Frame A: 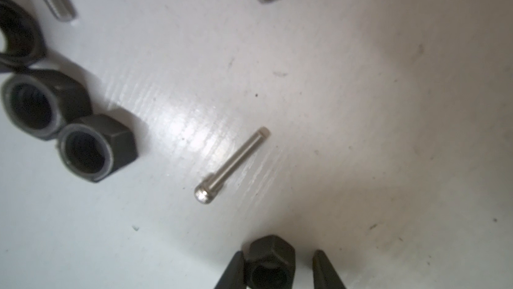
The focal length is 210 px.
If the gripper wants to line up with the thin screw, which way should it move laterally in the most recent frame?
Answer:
left
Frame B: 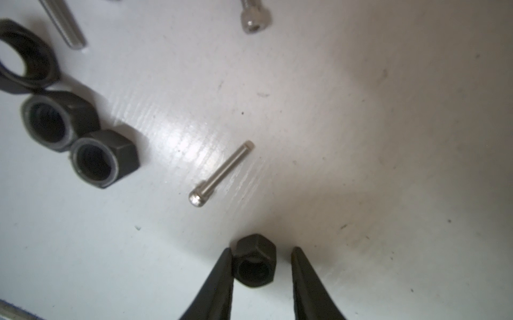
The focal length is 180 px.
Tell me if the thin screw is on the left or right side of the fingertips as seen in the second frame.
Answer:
left
